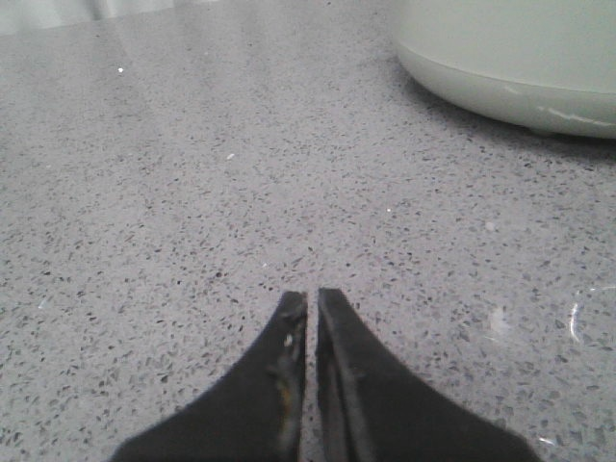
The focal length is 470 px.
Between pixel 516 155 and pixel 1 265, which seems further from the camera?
pixel 516 155

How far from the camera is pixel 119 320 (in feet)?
0.593

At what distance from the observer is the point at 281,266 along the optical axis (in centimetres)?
19.5

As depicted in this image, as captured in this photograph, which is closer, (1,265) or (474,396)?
(474,396)

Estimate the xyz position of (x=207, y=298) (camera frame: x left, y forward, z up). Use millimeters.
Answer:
(39, 184, -34)

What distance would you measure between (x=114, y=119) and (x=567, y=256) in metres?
0.289

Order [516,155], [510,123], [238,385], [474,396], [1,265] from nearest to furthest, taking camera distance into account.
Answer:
[238,385]
[474,396]
[1,265]
[516,155]
[510,123]

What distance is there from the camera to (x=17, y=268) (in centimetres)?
21.2

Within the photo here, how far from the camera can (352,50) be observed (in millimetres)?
394

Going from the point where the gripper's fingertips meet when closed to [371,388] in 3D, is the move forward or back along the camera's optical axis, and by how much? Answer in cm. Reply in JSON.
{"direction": "back", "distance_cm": 4.7}

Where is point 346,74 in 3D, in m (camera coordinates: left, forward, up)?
(-0.028, 0.354, 0.102)

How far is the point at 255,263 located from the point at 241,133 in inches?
4.80

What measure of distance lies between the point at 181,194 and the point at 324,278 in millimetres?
100

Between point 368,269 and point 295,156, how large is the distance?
0.324 feet

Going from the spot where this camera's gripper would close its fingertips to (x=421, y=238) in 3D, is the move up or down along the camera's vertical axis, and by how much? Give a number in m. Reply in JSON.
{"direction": "up", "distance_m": 0.022}

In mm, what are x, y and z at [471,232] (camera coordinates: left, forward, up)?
(-68, 199, -9)

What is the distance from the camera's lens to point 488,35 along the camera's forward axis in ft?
0.708

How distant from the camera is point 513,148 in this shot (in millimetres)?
245

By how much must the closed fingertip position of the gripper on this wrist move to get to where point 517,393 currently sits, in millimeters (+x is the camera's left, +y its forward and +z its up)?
(-62, 25, -20)

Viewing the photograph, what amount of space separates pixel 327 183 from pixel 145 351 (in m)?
0.118

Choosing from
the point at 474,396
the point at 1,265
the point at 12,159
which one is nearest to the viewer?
the point at 474,396

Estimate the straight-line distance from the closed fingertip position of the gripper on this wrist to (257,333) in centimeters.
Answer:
5.6

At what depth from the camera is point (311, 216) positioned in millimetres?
220

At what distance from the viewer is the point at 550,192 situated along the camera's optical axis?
8.41 inches

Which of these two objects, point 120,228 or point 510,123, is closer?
point 120,228

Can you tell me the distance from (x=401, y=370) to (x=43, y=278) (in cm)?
18.1

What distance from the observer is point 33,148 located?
0.309 metres
